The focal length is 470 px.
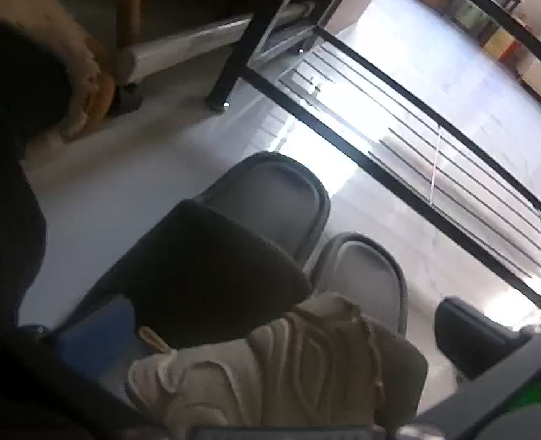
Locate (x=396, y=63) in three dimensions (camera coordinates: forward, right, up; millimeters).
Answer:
(1039, 302, 372)

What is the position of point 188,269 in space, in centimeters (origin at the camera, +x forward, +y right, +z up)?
(25.7, -4.6, -2.8)

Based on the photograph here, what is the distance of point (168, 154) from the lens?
15.68 inches

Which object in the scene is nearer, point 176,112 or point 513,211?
point 176,112

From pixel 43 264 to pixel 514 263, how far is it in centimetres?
58.2

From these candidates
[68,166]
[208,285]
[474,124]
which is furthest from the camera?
[474,124]

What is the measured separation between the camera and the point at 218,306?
0.812 feet

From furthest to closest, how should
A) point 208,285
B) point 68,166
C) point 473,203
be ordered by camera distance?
1. point 473,203
2. point 68,166
3. point 208,285

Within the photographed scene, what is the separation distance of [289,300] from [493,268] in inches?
12.56

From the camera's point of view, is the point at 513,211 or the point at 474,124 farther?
the point at 474,124

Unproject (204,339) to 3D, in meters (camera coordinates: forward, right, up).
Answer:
(0.237, -0.035, -0.063)

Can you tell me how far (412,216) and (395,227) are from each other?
0.048m

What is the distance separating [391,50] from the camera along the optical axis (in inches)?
43.79

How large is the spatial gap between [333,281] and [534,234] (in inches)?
22.04

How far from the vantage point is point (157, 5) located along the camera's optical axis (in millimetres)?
543

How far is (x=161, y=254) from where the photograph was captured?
262 mm

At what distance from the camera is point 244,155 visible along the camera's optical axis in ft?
1.491

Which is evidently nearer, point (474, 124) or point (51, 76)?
point (51, 76)

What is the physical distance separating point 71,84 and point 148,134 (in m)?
0.104

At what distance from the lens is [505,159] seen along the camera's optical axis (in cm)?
99.4

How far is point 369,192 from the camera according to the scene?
0.533 metres

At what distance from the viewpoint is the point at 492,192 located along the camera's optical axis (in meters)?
0.761
